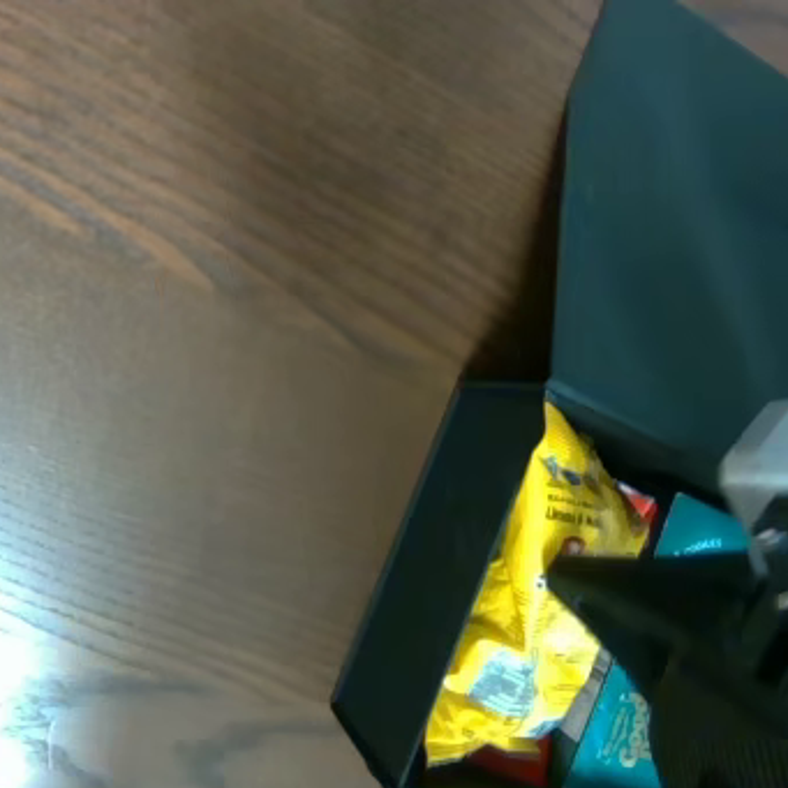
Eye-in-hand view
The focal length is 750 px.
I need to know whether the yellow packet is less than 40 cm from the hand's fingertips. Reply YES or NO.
YES
